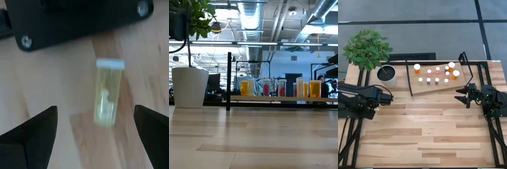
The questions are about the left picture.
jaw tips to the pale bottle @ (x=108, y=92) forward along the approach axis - 5.5 cm
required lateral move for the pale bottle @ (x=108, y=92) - right
